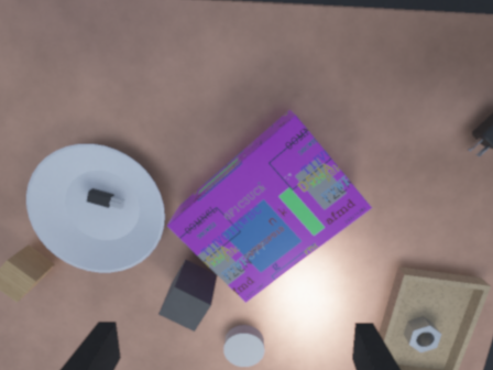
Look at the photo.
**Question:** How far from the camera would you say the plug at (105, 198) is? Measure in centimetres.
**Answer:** 42.5 cm

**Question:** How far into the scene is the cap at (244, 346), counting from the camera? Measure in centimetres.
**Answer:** 48.3 cm

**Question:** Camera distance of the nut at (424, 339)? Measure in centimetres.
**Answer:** 48.0 cm

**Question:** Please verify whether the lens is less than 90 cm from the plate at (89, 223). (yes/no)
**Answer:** Yes

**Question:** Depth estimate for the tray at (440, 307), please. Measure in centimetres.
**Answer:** 47.4 cm

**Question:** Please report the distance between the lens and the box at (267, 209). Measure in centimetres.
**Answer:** 37.3 cm

